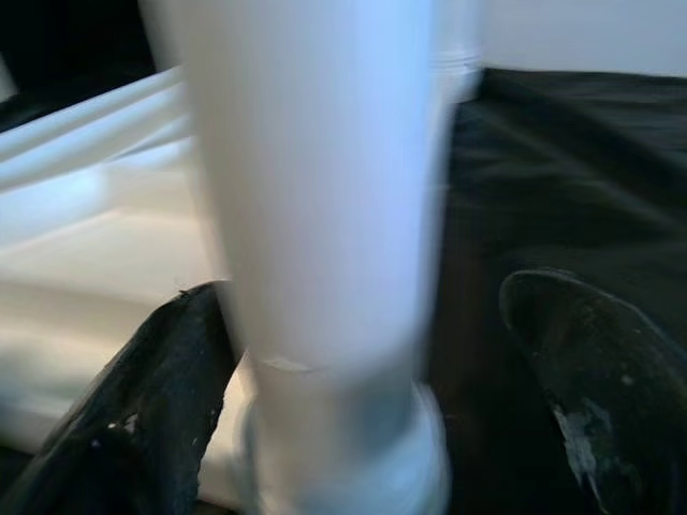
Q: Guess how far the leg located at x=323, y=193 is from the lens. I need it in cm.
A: 5.3
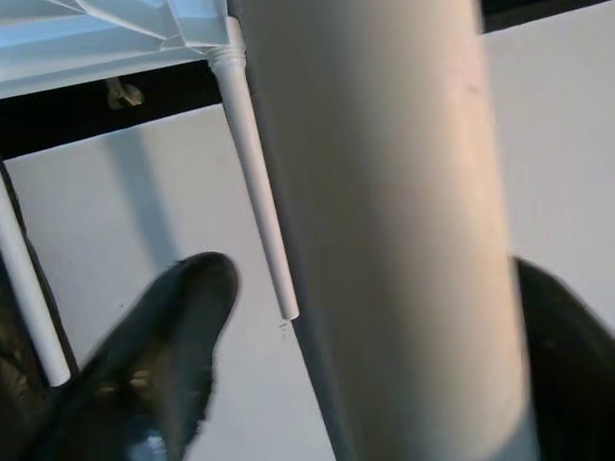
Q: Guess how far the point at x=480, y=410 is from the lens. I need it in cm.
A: 5.9
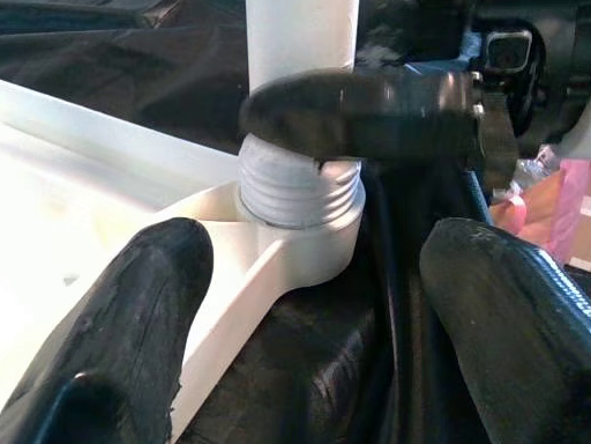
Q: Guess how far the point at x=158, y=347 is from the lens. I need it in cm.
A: 7.0
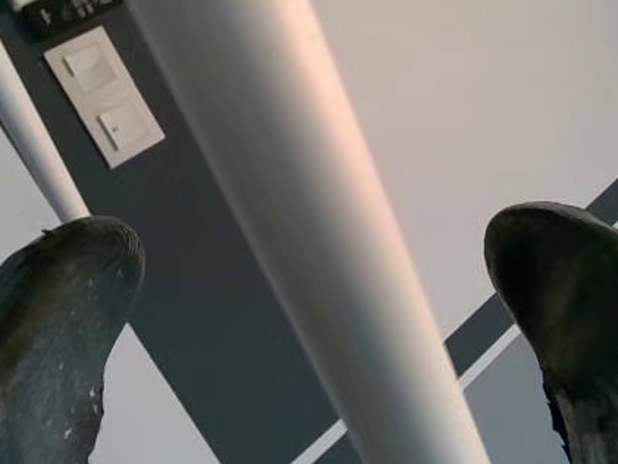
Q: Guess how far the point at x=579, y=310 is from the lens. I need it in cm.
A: 8.2
